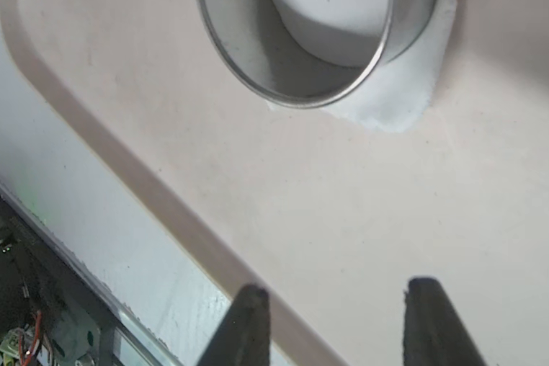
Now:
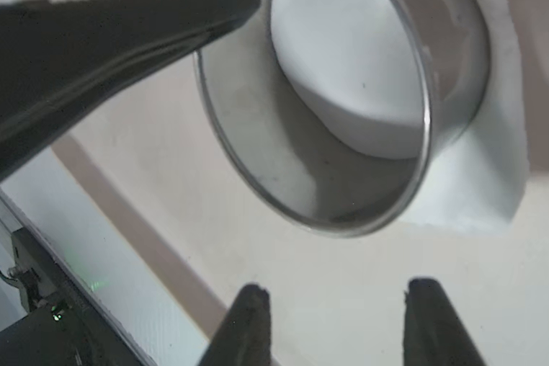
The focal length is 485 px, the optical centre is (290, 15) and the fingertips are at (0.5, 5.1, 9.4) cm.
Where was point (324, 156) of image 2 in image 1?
[280, 45]
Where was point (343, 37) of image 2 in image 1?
out of view
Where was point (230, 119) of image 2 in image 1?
out of view
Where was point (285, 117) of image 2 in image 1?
[256, 4]
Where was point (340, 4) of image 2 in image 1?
out of view
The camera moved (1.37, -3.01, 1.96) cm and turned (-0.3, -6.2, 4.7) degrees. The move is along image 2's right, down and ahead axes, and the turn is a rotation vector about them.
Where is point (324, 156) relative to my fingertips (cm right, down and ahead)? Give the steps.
Same point in image 1: (280, 45)
Lens distortion: small
Without the rotation = (280, 45) rotated by (0.3, 6.2, -4.7) degrees = (335, 41)
Shift in y = 41 - 156 = -115 px
Pixels from centre = 41 - 15 = 26 px
Depth = (focal length * move down - pixels from centre * move ahead) / shift = (485 * (-3.01) - 26 * 1.96) / (-115) = (-1459.85 - 50.96) / (-115) = -1510.81 / (-115) = 13.1 cm
Right of the camera: about 0.9 cm
Down from the camera: about 3.6 cm
From the fingertips = (right, down, depth) - fingertips = (0.9, 3.6, 13.1) - (0.5, 5.1, 9.4) = (0.4, -1.5, 3.7) cm
Between the fingers? no
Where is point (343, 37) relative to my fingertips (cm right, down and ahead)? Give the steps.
Same point in image 1: out of view, so can't triangulate
Depth by eye: about 13.2 cm
Right of the camera = (x - centre x) * depth / focal length = (343 - 290) * 13.2 / 485 = 1.4 cm
Down from the camera = (y - centre y) * depth / focal length = (37 - 15) * 13.2 / 485 = 0.6 cm
From the fingertips = (right, down, depth) - fingertips = (1.4, 0.6, 13.2) - (0.5, 5.1, 9.4) = (0.9, -4.5, 3.8) cm
Between the fingers? no
